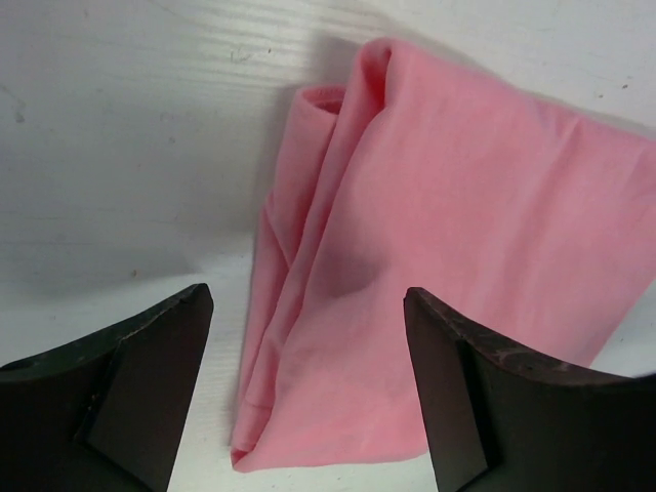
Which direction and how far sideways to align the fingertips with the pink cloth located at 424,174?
4.5 centimeters right

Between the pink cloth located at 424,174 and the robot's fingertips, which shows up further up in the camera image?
The pink cloth located at 424,174

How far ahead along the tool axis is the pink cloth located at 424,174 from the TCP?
Around 3.8 centimeters

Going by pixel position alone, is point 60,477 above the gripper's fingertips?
No

